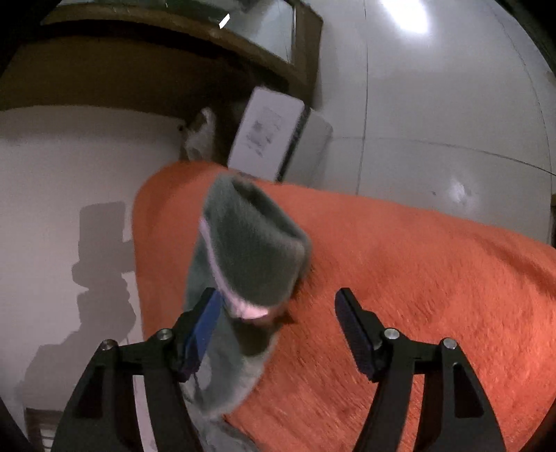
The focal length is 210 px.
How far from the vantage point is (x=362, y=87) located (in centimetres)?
52.1

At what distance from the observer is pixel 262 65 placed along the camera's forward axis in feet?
1.456

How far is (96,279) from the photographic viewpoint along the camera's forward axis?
642 mm

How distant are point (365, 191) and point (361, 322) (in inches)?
21.36

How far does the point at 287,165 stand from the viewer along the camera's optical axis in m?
0.587

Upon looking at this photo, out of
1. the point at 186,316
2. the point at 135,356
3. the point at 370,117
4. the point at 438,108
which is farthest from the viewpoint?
the point at 370,117

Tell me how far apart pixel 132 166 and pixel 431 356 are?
99.1 centimetres

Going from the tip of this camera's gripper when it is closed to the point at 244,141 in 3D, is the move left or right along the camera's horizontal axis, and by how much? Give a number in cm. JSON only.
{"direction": "left", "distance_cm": 8.7}

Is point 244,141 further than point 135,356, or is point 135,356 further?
point 244,141

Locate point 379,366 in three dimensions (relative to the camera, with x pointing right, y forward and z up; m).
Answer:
(0.038, 0.062, -0.050)

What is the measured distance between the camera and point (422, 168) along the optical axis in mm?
434

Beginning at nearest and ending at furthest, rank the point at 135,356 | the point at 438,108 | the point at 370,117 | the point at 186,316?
the point at 135,356, the point at 186,316, the point at 438,108, the point at 370,117

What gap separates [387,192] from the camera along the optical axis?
1.673ft

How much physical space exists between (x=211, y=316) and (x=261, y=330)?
75 mm

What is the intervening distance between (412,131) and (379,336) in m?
0.577

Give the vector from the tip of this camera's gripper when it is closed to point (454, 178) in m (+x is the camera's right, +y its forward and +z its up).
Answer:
(0.428, 0.244, 0.170)

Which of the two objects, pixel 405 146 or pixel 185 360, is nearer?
pixel 185 360

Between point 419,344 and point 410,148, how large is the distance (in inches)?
21.73

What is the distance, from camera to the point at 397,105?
45.3cm

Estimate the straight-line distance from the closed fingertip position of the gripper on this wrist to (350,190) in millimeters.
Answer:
533

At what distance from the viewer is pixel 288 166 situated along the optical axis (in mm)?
592

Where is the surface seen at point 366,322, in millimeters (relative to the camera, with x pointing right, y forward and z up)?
(39, 83, -39)

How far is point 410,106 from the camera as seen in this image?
42.6cm

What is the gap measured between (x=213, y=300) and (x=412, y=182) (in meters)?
0.544

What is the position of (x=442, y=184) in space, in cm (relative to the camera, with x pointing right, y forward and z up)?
(40.5, 39.9, 12.2)

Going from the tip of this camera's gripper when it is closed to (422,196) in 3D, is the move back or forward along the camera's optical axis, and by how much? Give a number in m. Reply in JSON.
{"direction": "forward", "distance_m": 0.314}

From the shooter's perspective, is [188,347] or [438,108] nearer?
[188,347]
